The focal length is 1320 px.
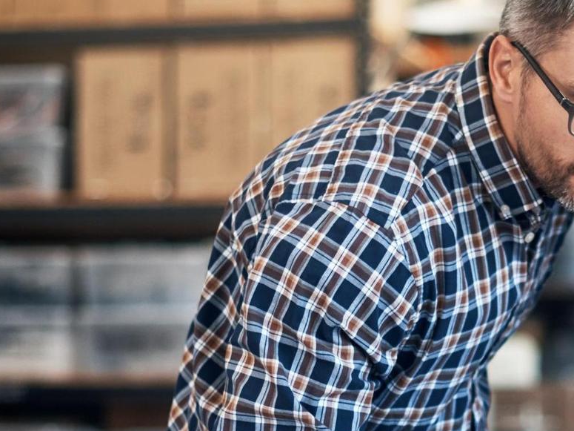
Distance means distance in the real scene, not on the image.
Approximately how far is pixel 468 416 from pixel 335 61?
207 centimetres

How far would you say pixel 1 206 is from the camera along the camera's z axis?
3.73 metres

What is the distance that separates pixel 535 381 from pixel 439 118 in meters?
3.31

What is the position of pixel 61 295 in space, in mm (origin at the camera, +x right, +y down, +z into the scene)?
(-629, 225, 3757)

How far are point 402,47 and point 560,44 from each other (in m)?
2.87

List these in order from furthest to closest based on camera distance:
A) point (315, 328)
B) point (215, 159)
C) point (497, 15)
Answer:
1. point (497, 15)
2. point (215, 159)
3. point (315, 328)

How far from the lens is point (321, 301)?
47.7 inches

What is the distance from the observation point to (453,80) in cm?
142

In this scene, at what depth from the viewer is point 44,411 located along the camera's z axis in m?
4.11

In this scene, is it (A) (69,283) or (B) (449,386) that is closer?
(B) (449,386)

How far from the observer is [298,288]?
1212 mm

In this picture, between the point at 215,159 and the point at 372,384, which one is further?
the point at 215,159

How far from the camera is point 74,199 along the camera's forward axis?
146 inches

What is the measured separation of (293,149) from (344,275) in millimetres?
210

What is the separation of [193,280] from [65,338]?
1.32ft

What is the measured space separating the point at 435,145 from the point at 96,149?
8.04 feet

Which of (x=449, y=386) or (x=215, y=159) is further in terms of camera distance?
(x=215, y=159)

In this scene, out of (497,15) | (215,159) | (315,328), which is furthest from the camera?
(497,15)

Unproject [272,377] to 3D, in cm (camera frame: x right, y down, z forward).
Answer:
(-1, 15, 121)

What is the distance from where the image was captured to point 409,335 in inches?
51.6

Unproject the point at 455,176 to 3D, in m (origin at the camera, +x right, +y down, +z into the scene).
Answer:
(0.17, -0.04, 1.34)

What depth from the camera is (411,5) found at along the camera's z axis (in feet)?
14.8

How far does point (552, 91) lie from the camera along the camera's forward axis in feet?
4.11
